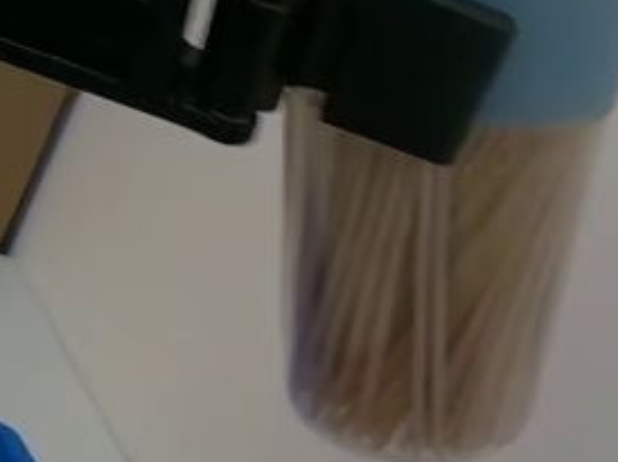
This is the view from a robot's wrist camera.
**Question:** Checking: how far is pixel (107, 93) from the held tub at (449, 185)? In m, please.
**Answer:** 0.056 metres

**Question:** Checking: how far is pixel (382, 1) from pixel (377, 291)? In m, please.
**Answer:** 0.052 metres

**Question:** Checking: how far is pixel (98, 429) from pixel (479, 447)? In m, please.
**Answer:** 0.538 metres

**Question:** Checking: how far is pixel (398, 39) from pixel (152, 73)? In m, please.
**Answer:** 0.032 metres

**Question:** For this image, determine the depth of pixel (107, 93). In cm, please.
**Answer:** 11.2 centimetres

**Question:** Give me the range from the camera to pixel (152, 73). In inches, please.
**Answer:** 4.3 inches

